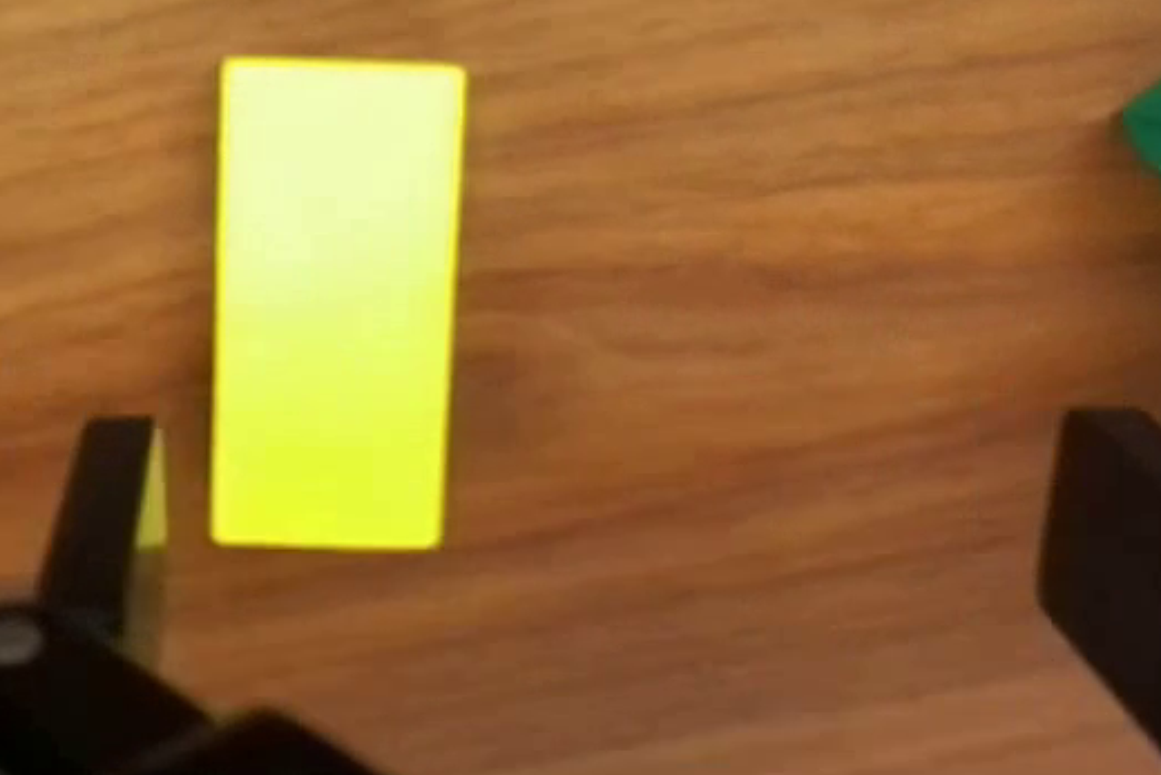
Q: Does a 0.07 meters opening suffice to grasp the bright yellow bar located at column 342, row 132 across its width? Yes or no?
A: Yes.
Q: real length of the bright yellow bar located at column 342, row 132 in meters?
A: 0.059 meters.
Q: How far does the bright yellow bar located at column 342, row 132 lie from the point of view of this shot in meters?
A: 0.192 meters.
